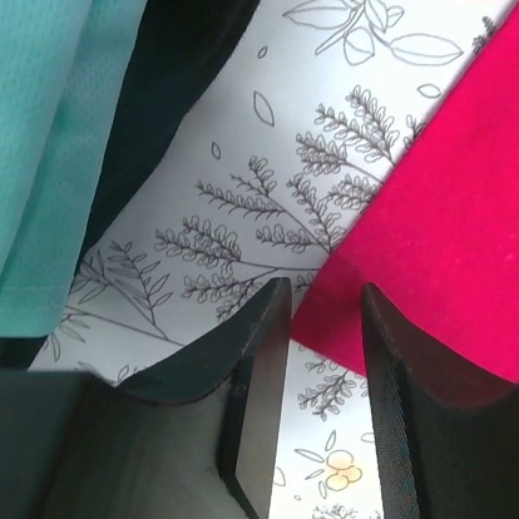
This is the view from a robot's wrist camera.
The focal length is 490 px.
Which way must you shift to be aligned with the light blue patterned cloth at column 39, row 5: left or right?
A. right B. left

B

